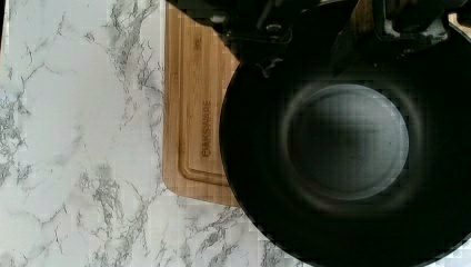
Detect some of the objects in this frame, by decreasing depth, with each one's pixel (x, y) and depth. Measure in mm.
wooden cutting board: [199, 68], 305 mm
black wok: [369, 164], 264 mm

